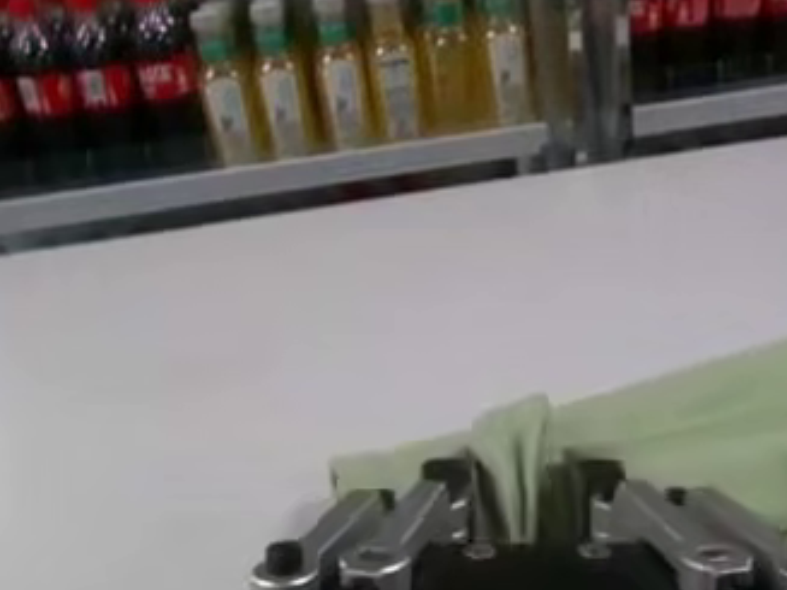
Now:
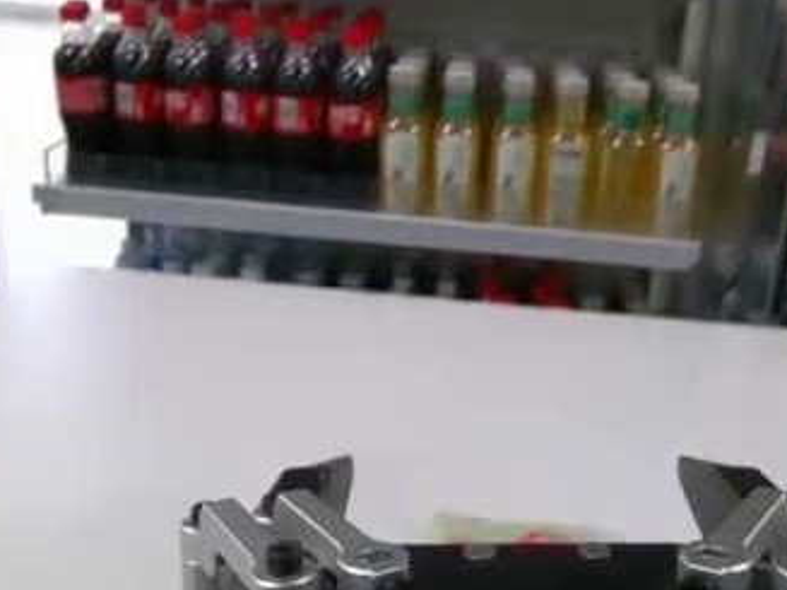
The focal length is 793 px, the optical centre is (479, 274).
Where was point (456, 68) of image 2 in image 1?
[260, 1]
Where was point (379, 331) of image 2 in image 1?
[204, 260]
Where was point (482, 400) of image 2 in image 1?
[312, 295]
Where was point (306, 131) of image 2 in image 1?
[119, 101]
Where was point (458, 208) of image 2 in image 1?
[299, 144]
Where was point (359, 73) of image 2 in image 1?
[160, 29]
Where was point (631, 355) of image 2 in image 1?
[464, 221]
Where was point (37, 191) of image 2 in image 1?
out of view
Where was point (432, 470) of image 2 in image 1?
[260, 366]
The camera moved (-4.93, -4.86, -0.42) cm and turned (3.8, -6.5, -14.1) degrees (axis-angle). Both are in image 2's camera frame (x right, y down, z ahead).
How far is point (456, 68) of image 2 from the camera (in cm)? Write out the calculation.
Same point in image 1: (260, 1)
Lens distortion: small
With the camera's turn undone = (260, 1) rotated by (-3.8, 6.5, 14.1) degrees = (420, 31)
Shift in y = 31 - 68 = -37 px
Pixels from centre = 31 - 274 = -243 px
Depth = (focal length * move down - pixels from centre * move ahead) / shift = (793 * (-4.86) - (-243) * (-0.42)) / (-37) = (-3853.98 - 102.06) / (-37) = -3956.04 / (-37) = 106.9 cm
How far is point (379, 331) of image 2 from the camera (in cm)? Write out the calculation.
Same point in image 1: (204, 260)
Lens distortion: small
With the camera's turn undone = (204, 260) rotated by (-3.8, 6.5, 14.1) degrees = (306, 258)
Shift in x = 306 - 379 = -73 px
Pixels from centre = 306 - 479 = -173 px
Depth = (focal length * move right - pixels from centre * move ahead) / shift = (793 * (-4.93) - (-173) * (-0.42)) / (-73) = (-3909.49 - 72.66) / (-73) = -3982.15 / (-73) = 54.6 cm
